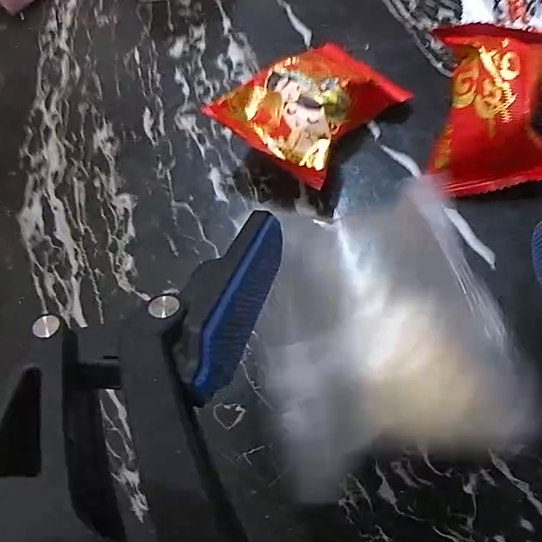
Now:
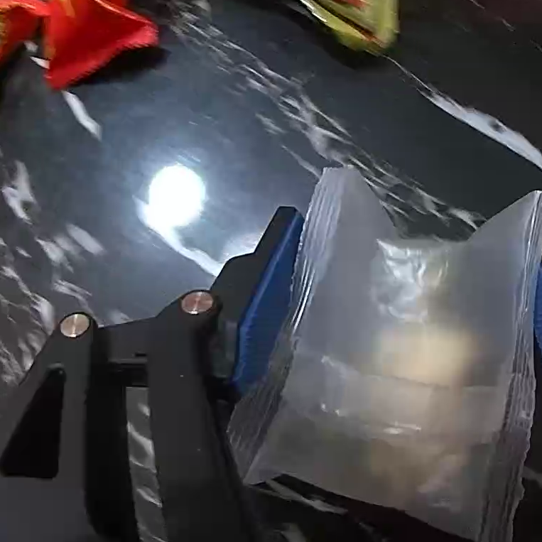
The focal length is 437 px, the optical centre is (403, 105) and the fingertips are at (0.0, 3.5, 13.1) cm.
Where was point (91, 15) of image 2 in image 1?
[511, 139]
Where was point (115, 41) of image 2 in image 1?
[527, 170]
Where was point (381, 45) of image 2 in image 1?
out of view
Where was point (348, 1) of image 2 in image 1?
out of view
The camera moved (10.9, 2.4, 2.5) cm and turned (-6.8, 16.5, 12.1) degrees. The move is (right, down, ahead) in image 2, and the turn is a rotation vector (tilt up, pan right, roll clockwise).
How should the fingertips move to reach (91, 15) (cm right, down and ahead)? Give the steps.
Same point in image 1: (511, 139)
Lens distortion: too large to triangulate
Depth by eye ≈ 12.7 cm
Right of the camera ≈ -11.4 cm
Down from the camera ≈ -3.3 cm
From the fingertips = (right, down, depth) − fingertips = (-11.4, -3.3, 12.7) − (0.0, 3.5, 13.1) = (-11.4, -6.8, -0.4) cm
Between the fingers? no
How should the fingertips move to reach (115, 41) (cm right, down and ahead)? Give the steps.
Same point in image 1: (527, 170)
Lens distortion: too large to triangulate
Depth by eye ≈ 13.9 cm
Right of the camera ≈ -11.0 cm
Down from the camera ≈ -2.5 cm
From the fingertips = (right, down, depth) − fingertips = (-11.0, -2.5, 13.9) − (0.0, 3.5, 13.1) = (-11.0, -6.0, 0.8) cm
Between the fingers? no
